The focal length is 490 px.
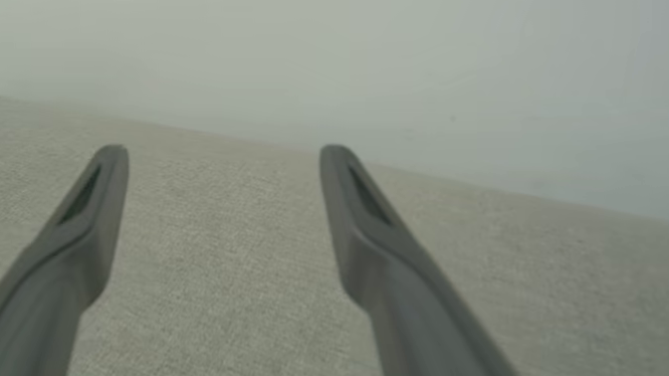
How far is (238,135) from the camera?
0.597m

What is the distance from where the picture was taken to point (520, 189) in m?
0.549

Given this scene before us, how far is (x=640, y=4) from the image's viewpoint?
43.9cm

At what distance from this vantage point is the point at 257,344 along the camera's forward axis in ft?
0.700

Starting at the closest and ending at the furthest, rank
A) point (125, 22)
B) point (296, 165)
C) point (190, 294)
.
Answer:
point (190, 294), point (296, 165), point (125, 22)

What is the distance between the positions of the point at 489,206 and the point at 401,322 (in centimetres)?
27.3

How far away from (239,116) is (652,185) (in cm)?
41.6

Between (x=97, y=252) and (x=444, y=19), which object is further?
(x=444, y=19)

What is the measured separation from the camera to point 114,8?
54.8 cm

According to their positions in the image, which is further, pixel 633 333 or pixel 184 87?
pixel 184 87

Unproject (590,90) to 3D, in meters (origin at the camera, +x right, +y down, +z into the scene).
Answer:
(0.225, -0.090, 0.483)

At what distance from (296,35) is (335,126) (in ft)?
0.371

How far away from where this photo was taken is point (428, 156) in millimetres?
553

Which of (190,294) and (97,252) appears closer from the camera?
(97,252)

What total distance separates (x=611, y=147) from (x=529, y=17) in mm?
145

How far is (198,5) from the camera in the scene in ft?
1.712

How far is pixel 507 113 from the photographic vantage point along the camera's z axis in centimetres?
51.1

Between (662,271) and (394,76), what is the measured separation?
294mm

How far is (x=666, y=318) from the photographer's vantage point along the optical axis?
0.845 ft

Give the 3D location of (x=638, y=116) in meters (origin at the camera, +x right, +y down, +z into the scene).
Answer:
(0.264, -0.065, 0.486)

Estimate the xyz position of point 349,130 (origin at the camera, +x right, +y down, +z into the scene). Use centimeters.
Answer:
(1.7, -6.5, 56.0)

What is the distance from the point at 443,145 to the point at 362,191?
0.461 m

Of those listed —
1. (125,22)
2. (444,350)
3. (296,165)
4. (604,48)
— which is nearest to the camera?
(444,350)
